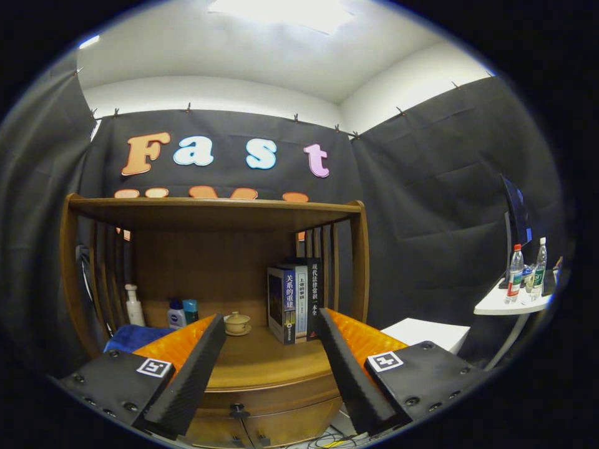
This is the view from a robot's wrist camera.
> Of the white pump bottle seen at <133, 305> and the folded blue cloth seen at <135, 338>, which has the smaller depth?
folded blue cloth
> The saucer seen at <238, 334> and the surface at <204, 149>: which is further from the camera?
surface at <204, 149>
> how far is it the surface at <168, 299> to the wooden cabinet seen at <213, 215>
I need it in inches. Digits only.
17.1
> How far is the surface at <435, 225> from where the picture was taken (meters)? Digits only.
1.101
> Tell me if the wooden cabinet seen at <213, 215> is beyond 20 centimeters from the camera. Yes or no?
Yes.
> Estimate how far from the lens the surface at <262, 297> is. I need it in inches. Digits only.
27.0
